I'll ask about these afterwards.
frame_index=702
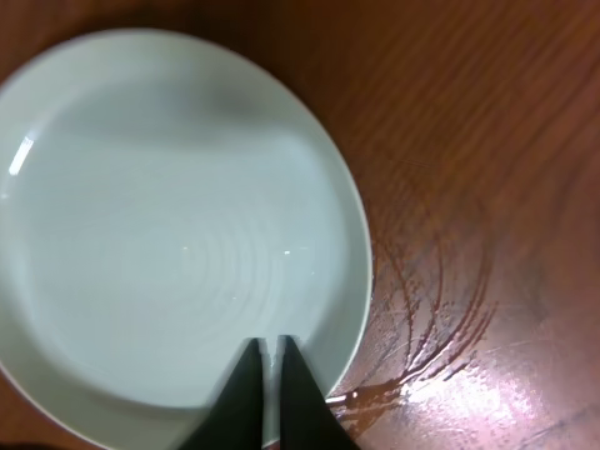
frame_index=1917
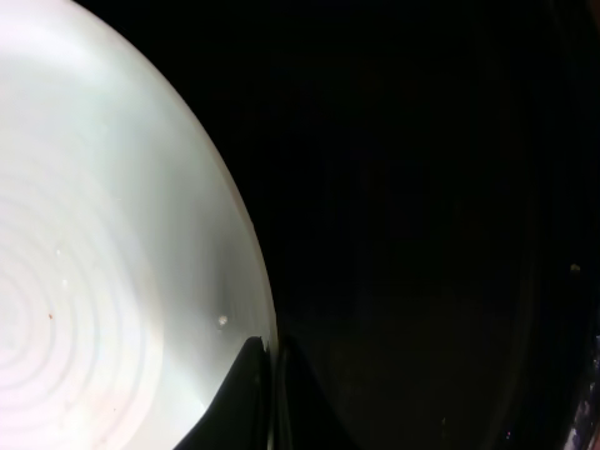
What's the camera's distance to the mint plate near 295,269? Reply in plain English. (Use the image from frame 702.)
It's about 6.8 inches away.
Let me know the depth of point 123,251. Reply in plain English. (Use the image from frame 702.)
That's 7.0 inches.
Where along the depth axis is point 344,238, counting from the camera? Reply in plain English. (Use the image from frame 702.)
6.4 inches or so.
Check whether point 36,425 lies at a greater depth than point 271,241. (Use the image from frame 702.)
yep
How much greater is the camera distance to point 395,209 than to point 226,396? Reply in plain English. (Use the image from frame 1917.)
Point 395,209 is farther by 2.8 inches.
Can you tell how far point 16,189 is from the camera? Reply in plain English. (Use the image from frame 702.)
Roughly 6.9 inches from the viewpoint.
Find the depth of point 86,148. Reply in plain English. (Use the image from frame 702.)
6.7 inches from the camera.
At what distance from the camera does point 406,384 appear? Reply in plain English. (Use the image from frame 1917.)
Estimated at 5.7 inches.
